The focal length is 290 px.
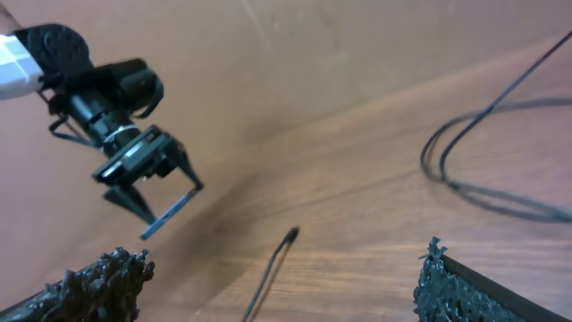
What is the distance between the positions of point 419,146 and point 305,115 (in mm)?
326

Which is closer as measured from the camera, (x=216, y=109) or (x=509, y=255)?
(x=509, y=255)

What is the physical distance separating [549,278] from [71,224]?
42.92 inches

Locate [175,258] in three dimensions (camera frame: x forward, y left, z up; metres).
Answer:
(0.503, 0.187, -0.172)

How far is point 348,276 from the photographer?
11.64 inches

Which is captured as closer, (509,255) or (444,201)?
(509,255)

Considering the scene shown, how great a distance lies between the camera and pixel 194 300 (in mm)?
392

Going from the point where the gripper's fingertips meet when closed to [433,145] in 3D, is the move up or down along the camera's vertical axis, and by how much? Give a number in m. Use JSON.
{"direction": "up", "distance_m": 0.054}

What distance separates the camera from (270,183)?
0.538 meters

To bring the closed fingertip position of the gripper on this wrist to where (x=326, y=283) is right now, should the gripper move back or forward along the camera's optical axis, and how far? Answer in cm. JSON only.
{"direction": "forward", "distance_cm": 20.8}

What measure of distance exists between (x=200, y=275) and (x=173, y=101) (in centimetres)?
53.1

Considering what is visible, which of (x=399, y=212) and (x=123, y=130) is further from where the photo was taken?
(x=123, y=130)

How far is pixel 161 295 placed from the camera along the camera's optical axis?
438 mm

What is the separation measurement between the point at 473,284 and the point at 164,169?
45.5cm

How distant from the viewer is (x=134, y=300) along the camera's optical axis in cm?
9.1

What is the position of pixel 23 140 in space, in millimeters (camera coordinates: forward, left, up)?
(815, 736, 54)

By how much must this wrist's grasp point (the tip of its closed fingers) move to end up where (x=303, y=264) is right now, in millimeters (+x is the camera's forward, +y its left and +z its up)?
(246, -24, -88)

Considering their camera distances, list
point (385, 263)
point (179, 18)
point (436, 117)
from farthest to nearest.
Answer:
point (179, 18) > point (436, 117) > point (385, 263)

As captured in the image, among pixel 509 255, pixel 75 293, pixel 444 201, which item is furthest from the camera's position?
pixel 444 201

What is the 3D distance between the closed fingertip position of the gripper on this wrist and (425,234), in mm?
243

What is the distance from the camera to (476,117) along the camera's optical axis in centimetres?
38.4

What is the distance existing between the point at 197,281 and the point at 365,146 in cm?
33.0

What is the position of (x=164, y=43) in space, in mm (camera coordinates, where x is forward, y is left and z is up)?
(695, 285, 280)

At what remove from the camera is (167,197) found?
776 millimetres

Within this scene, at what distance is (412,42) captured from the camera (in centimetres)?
51.7

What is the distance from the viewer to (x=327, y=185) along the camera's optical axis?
441 mm

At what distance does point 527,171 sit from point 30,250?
1.095 meters
